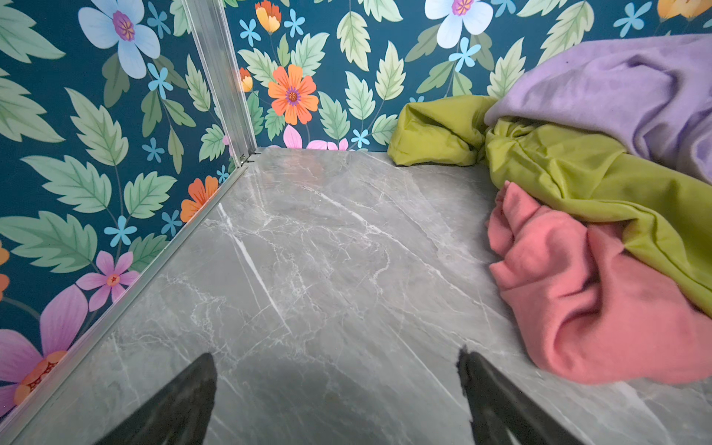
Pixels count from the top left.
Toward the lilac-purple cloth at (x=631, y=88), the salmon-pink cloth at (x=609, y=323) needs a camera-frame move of 0.087 meters to the right, 0.161 meters up and 0.064 meters forward.
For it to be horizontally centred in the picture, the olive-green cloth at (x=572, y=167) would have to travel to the left.
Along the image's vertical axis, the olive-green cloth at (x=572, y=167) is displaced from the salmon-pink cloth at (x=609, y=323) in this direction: up.
